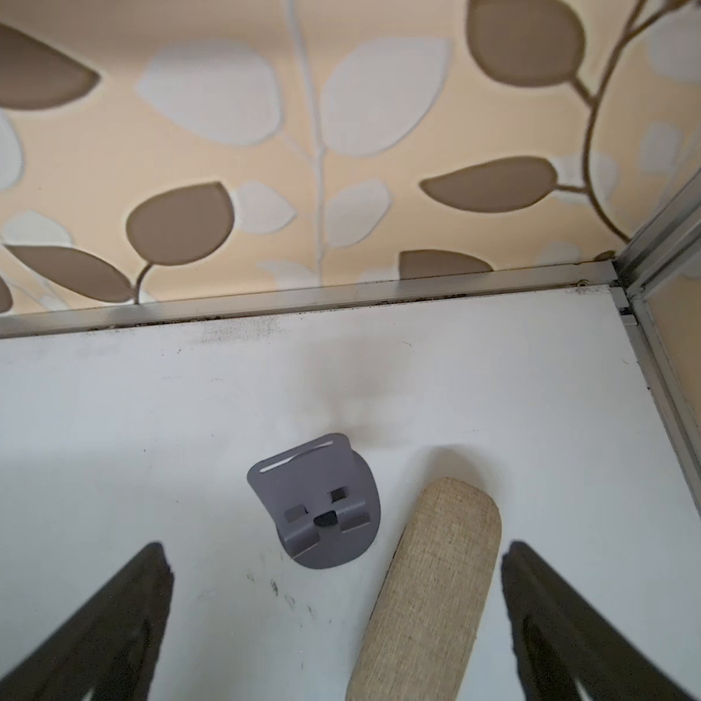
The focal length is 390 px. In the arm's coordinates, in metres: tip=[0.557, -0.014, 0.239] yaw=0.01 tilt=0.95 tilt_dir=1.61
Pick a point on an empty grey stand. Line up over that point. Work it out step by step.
Empty grey stand: pixel (316, 503)
Spot straight below the gripper: (345, 567)
Offset right in the image ~ -0.017 m
Offset up in the image ~ 0.032 m
Image right, in the arm's axes = (cos(yaw), sin(yaw)) = (cos(0.01), sin(0.01)) = (1.000, 0.010)
Image up, in the arm's axes = (-sin(yaw), cos(yaw)) = (-0.010, 1.000)
Move = offset right * image right + offset up * image up = -0.017 * (1.000, 0.010) + 0.032 * (-0.010, 1.000) = (-0.017, 0.032) m
Target = tip + move = (0.557, -0.014) + (-0.017, 0.032) = (0.540, 0.018) m
Distance to move = sqrt((-0.017)**2 + 0.032**2) = 0.036 m
Already lined up (within 0.02 m)? 0.036 >= 0.02, so no
